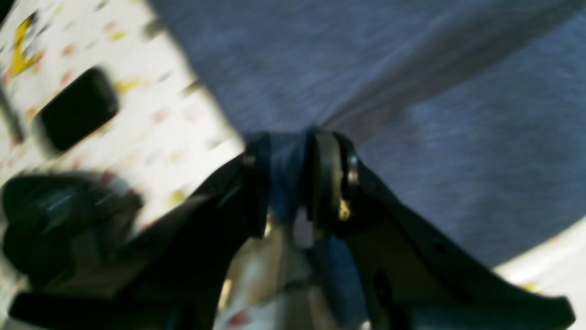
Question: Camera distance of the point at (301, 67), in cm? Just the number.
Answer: 13.3

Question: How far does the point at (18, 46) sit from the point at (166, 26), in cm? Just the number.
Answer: 15.2

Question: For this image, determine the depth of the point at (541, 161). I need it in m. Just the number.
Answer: 0.101

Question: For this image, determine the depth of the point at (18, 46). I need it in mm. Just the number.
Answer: 195

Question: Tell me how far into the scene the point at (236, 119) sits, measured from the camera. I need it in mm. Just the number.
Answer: 139

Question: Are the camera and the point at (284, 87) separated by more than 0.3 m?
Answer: no

